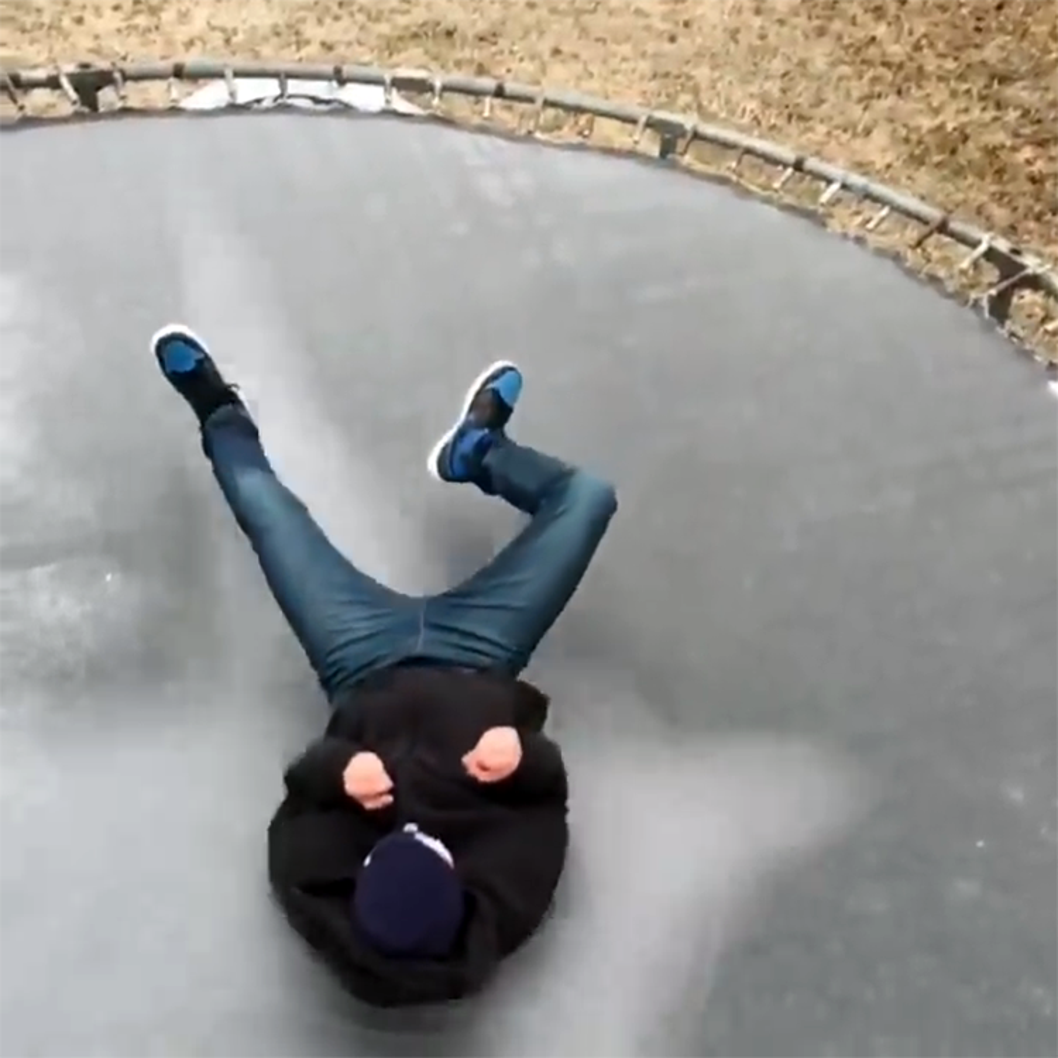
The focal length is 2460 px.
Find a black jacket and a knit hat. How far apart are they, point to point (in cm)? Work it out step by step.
Black jacket: at (440, 806), depth ≈ 465.9 cm
Knit hat: at (409, 896), depth ≈ 438.7 cm
Gap in the image plane ≈ 13.8 cm
Depth gap = 465.9 - 438.7 = 27.2 cm
Total distance = √(gap in the image plane² + depth gap²) = √(13.8² + 27.2²) = 30.5 cm
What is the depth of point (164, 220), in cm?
599.7
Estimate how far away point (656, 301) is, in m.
5.858
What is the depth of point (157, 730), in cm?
496.6
